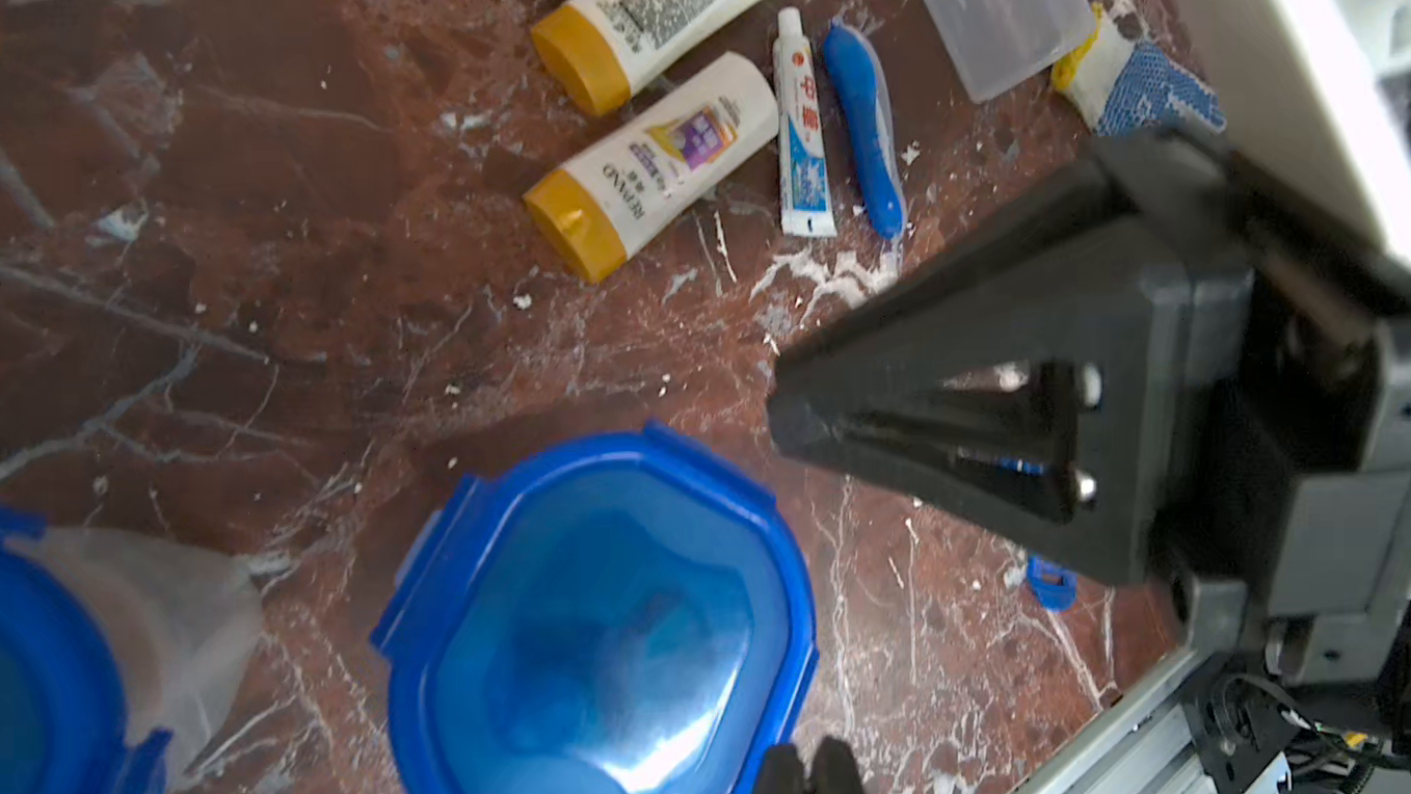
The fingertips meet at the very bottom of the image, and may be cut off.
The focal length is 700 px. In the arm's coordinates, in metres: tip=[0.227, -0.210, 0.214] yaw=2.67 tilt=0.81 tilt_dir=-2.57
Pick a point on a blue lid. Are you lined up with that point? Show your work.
Blue lid: pixel (593, 634)
Going straight down, the gripper lands at: (676, 697)
Offset right in the picture ≈ -0.018 m
Offset up in the picture ≈ 0.012 m
Picture right, in the arm's axes = (cos(yaw), sin(yaw)) = (cos(2.67), sin(2.67)) = (-0.891, 0.454)
Picture up, in the arm's axes = (-sin(yaw), cos(yaw)) = (-0.454, -0.891)
Move = offset right × picture right + offset up × picture up = -0.018 × (-0.891, 0.454) + 0.012 × (-0.454, -0.891) = (0.011, -0.019) m
Goal = tip + move = (0.227, -0.210) + (0.011, -0.019) = (0.238, -0.229) m
Distance to move = √(0.011² + (-0.019)²) = 0.022 m
Lined up (within 0.02 m)? 0.022 ≥ 0.02, so no
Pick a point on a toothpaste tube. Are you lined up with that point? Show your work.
Toothpaste tube: pixel (801, 140)
Going straight down, the gripper lands at: (676, 697)
Offset right in the picture ≈ 0.096 m
Offset up in the picture ≈ 0.208 m
Picture right, in the arm's axes = (cos(yaw), sin(yaw)) = (cos(2.67), sin(2.67)) = (-0.891, 0.454)
Picture up, in the arm's axes = (-sin(yaw), cos(yaw)) = (-0.454, -0.891)
Move = offset right × picture right + offset up × picture up = 0.096 × (-0.891, 0.454) + 0.208 × (-0.454, -0.891) = (-0.180, -0.142) m
Goal = tip + move = (0.227, -0.210) + (-0.180, -0.142) = (0.047, -0.352) m
Distance to move = √((-0.180)² + (-0.142)²) = 0.229 m
Lined up (within 0.02 m)? 0.229 ≥ 0.02, so no
